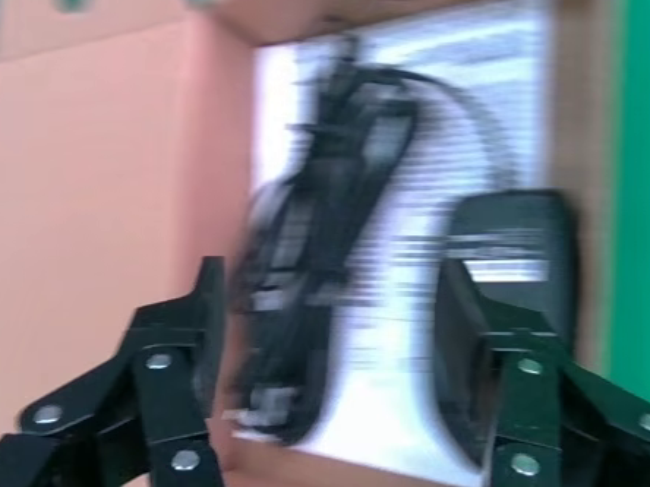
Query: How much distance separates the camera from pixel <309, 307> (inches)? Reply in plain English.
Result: Maybe 11.6 inches.
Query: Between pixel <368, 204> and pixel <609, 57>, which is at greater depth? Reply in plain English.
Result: Pixel <368, 204>, by depth.
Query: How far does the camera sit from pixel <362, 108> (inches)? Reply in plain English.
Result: The camera is 11.6 inches from pixel <362, 108>.
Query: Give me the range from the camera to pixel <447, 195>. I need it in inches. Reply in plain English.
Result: It's roughly 11.0 inches from the lens.
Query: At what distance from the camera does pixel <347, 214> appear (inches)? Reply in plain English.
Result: About 11.5 inches from the camera.
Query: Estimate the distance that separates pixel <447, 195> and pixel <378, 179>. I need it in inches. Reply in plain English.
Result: I get 1.2 inches.
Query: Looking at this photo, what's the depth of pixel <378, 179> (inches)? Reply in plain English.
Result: Around 11.4 inches.
